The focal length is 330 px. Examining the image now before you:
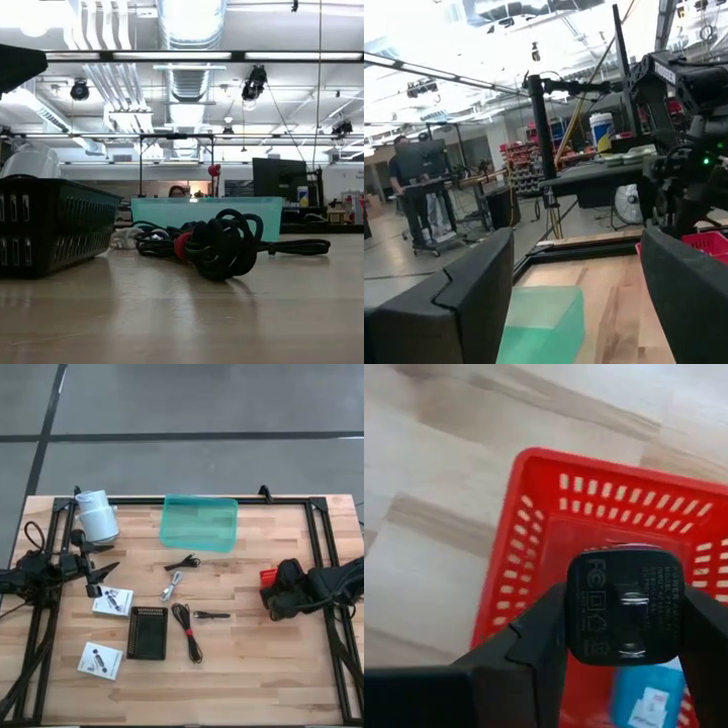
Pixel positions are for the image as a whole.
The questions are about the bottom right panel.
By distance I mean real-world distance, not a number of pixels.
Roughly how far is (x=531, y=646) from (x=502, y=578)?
85 mm

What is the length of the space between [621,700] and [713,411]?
0.608ft

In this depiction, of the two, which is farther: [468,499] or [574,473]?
[468,499]

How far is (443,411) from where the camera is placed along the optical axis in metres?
0.216

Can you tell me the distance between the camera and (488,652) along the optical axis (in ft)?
0.213

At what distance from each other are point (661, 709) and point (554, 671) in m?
0.098

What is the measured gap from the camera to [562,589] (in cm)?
9.8

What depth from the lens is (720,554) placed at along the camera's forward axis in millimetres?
158

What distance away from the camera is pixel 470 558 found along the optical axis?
200 mm

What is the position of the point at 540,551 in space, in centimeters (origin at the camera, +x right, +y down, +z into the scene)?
(-0.2, 0.3, 19.3)

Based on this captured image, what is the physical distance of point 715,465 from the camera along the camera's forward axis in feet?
0.646

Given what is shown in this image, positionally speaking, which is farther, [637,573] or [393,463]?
[393,463]

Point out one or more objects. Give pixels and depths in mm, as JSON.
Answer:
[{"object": "red basket", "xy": [544, 556], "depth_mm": 194}, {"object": "black charger cube", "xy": [624, 606], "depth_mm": 87}]

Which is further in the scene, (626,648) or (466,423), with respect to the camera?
(466,423)

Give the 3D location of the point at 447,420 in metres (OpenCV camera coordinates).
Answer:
(-0.060, -0.078, 0.215)

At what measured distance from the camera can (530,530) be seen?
0.174 meters

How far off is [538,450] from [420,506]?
9.5cm

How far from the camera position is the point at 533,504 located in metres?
0.170
